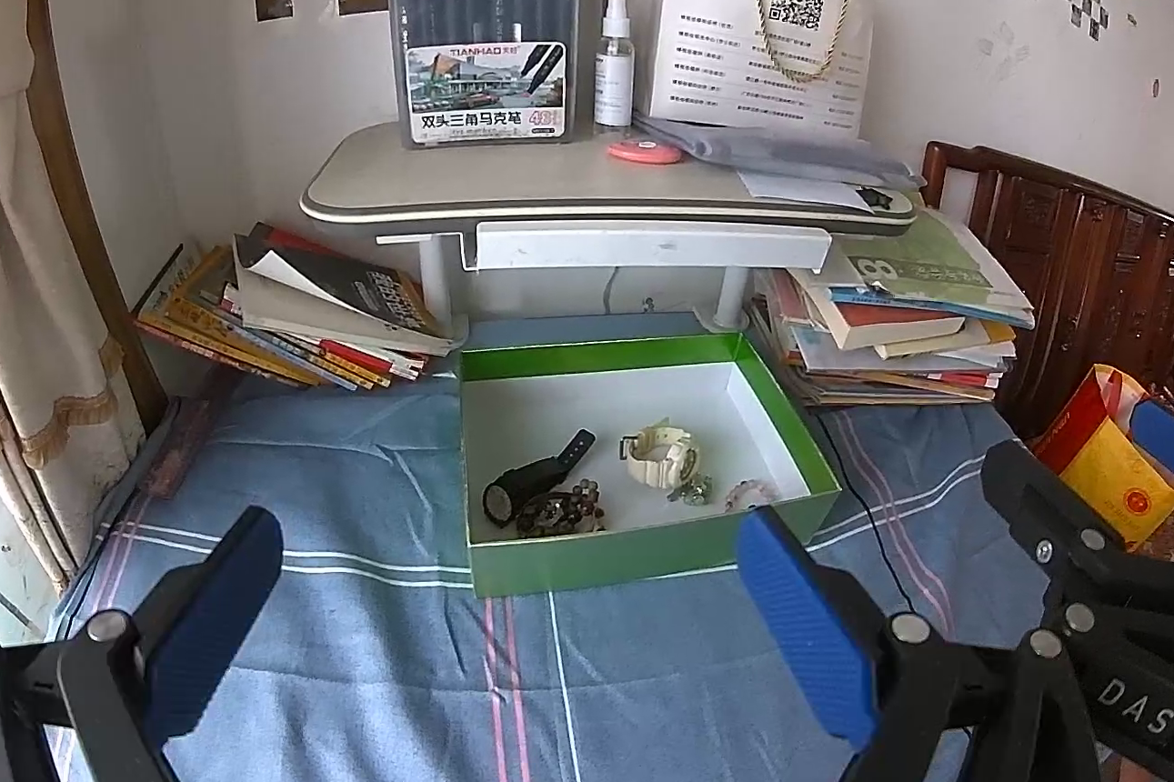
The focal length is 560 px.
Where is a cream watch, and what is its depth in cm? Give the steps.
Position in the image: (662, 456)
Opposite edges: (630, 473), (697, 444)
Size in the image = √((697 - 630)² + (473 - 444)²) = 73 px
Actual size ≈ 6.1 cm
Depth = focal length × actual size / size in the image = 560 × 6.1 / 73 = 46.8 cm
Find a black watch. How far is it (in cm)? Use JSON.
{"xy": [530, 479], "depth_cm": 43.1}
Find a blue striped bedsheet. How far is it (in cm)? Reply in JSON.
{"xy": [371, 729], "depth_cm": 29.3}
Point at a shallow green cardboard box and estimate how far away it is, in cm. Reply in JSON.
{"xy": [598, 570], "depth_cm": 36.8}
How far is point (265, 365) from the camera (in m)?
0.538
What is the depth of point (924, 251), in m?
0.455
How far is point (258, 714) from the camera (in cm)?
29.3
